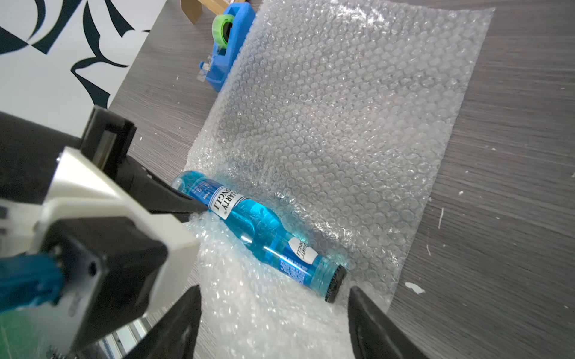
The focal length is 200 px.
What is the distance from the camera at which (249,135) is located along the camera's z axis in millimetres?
284

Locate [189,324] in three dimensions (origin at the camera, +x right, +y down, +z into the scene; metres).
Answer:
(-0.036, 0.054, 0.081)

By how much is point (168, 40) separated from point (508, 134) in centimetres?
66.5

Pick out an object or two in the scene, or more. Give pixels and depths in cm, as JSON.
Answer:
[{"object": "bubble wrap", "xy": [342, 108], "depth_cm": 22.6}]

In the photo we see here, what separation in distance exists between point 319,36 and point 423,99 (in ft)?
0.51

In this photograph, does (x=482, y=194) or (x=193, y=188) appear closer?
(x=482, y=194)

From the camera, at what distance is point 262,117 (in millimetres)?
281

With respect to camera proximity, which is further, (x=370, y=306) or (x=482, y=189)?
(x=482, y=189)

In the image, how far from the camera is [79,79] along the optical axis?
0.54 metres

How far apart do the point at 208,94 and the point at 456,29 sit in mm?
344

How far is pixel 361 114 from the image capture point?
0.708 ft

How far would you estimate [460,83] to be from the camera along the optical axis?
0.18 meters

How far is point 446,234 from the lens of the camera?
16.0cm

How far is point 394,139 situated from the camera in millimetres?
194

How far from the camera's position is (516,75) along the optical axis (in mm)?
166

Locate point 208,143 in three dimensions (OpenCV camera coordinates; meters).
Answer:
(-0.113, -0.055, 0.324)

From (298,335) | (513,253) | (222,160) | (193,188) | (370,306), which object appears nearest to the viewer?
(370,306)

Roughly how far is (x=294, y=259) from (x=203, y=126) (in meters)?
0.26
